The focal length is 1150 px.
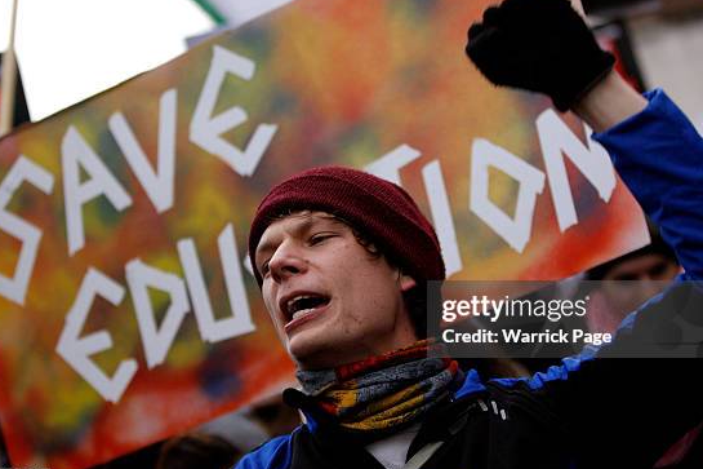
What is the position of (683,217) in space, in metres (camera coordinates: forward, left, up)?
(1.65, -0.48, 0.02)

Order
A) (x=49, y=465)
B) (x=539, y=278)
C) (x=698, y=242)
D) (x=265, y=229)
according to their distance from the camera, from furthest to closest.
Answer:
(x=49, y=465) > (x=539, y=278) > (x=265, y=229) > (x=698, y=242)

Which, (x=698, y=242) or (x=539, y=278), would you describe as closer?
(x=698, y=242)

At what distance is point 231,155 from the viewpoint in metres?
3.09

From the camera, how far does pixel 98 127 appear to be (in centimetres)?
323

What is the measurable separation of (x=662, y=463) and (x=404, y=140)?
3.64 feet

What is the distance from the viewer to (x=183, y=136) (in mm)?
3146

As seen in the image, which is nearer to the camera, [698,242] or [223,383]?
[698,242]

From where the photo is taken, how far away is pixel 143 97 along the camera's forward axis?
3.18m

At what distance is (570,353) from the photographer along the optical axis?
81.8 inches

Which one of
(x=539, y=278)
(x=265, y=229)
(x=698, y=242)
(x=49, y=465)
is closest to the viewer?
(x=698, y=242)

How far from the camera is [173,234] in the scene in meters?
3.11

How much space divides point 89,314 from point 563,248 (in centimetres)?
131

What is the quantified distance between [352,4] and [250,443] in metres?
1.41

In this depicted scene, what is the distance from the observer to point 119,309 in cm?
311

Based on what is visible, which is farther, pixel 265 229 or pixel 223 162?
pixel 223 162

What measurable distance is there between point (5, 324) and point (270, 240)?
59.2 inches

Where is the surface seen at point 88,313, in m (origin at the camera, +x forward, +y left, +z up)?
(3.15, 0.72, -0.21)

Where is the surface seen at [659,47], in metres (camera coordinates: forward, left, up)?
(11.04, -2.96, 1.80)

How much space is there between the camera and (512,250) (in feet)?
8.81

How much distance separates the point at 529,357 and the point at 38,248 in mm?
1492

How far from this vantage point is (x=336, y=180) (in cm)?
205

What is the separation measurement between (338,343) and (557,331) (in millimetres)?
460
